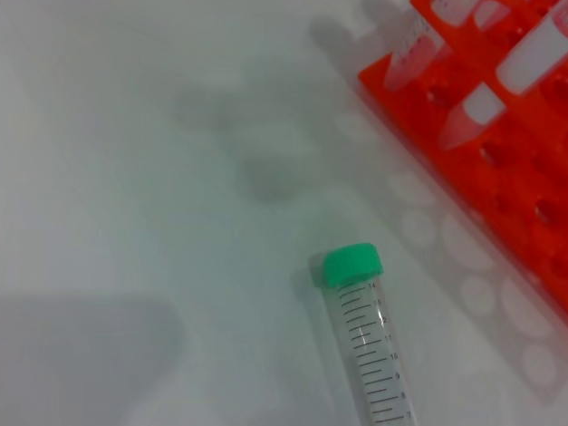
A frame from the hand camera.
[INFO] point 279,196 depth estimate: 22.0 cm
[INFO] depth to point 344,77: 25.7 cm
[INFO] straight-line distance point 77,203 to point 279,196: 7.5 cm
[INFO] distance camera to point 77,203: 19.2 cm
[INFO] closer: point 116,170 or point 81,343: Point 81,343
